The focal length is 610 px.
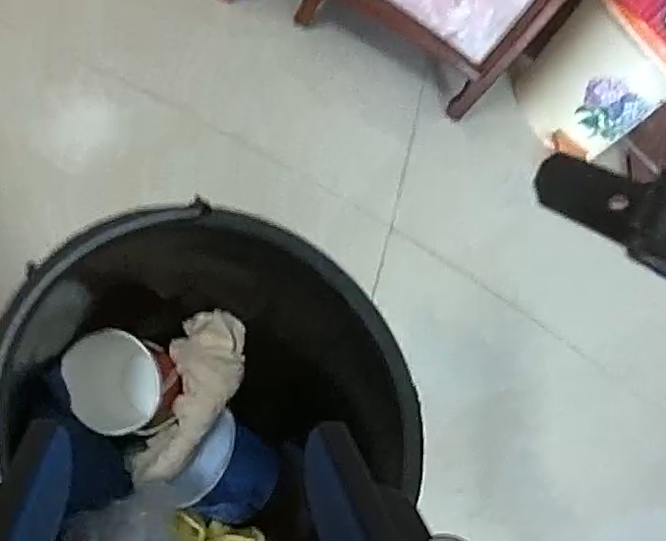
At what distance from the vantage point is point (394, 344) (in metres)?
0.36

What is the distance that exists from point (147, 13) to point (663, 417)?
1.02 m

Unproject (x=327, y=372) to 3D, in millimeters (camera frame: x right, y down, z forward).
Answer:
(-3, 68, 400)

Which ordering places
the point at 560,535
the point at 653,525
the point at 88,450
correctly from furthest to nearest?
1. the point at 653,525
2. the point at 560,535
3. the point at 88,450

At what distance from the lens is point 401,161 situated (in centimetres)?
81.9

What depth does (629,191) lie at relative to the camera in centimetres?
15.1

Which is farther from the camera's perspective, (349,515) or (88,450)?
(88,450)

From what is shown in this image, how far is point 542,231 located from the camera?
36.09 inches

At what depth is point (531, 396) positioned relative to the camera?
0.75 m

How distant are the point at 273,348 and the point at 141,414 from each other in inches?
4.20

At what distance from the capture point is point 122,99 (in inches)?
25.44

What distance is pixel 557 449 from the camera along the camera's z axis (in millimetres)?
733

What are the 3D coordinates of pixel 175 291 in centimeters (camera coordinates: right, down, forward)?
(-10.6, 1.4, 39.4)

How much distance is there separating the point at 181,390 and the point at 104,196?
0.27 meters

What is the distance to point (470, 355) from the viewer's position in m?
0.72

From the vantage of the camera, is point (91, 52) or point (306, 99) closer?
point (91, 52)

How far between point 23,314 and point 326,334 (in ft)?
0.63

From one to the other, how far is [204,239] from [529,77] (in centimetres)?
89.7

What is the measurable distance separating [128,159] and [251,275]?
0.31 meters

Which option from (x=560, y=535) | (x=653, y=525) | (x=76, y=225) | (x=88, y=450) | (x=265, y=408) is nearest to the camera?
(x=88, y=450)

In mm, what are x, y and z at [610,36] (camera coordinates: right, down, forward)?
(477, -372, 862)

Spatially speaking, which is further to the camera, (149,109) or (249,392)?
(149,109)

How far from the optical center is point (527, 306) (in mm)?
816
